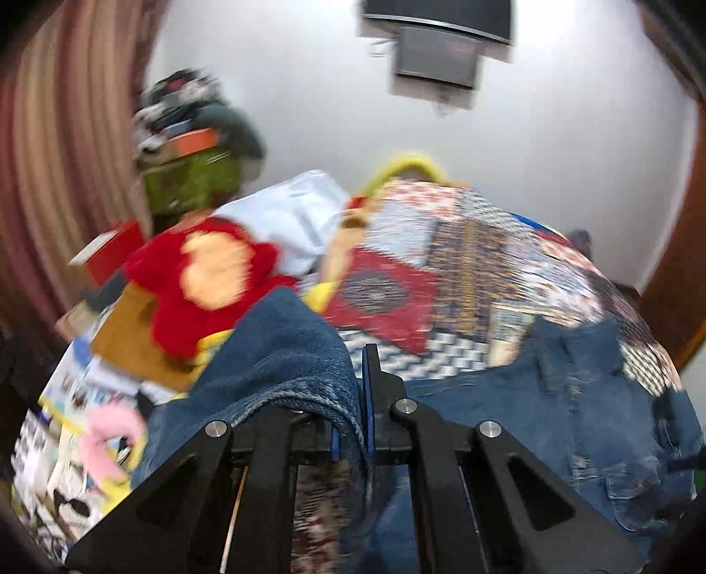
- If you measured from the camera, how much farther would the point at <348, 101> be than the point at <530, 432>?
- roughly 94.2 centimeters
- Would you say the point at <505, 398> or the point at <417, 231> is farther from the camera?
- the point at <417, 231>
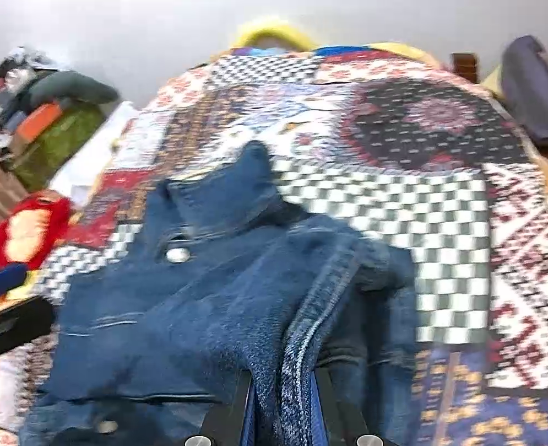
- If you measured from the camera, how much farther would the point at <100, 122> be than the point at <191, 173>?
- roughly 122.9 centimeters
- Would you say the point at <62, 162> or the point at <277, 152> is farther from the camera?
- the point at <62, 162>
